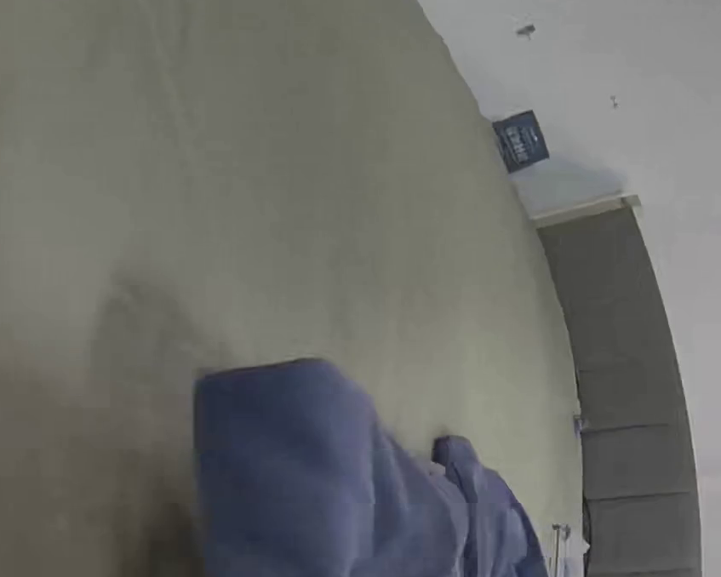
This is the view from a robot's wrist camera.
- the spot at pixel x=149, y=59 vs the spot at pixel x=215, y=22 nearer: the spot at pixel x=149, y=59
- the spot at pixel x=630, y=490 distance from lens: 35 inches
- the spot at pixel x=171, y=99 camera distance: 7 inches
- farther one between the spot at pixel x=117, y=260 and the spot at pixel x=680, y=279: the spot at pixel x=680, y=279
- estimated depth of the spot at pixel x=485, y=65: 42 inches
